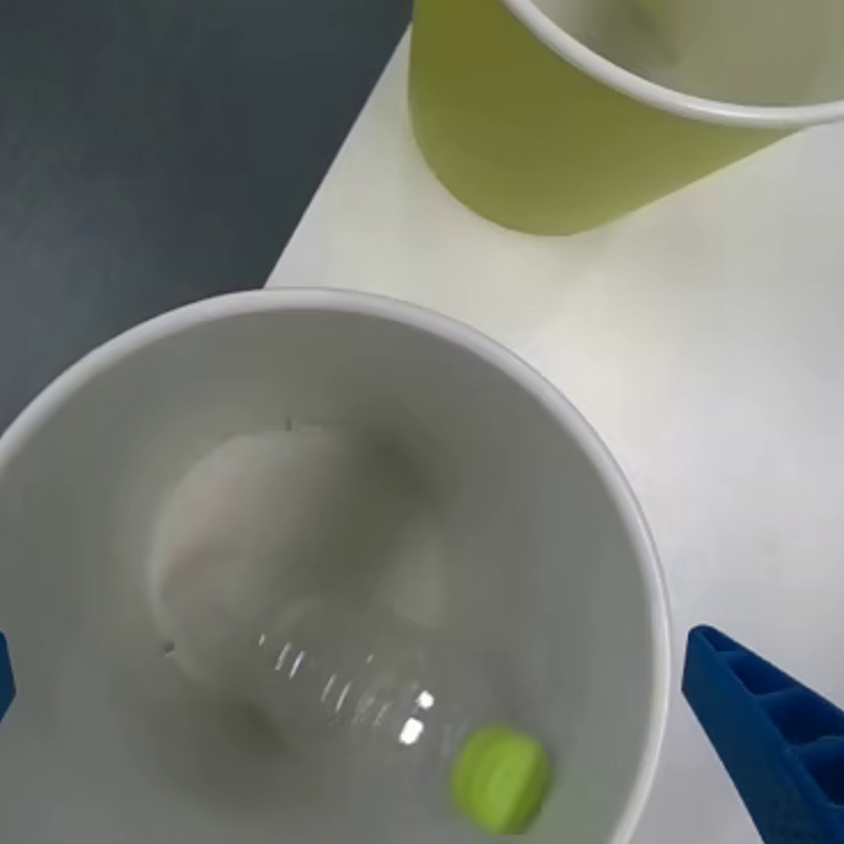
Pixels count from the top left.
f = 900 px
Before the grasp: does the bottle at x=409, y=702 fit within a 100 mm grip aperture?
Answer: Yep
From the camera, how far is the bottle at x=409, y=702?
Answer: About 42.9 cm
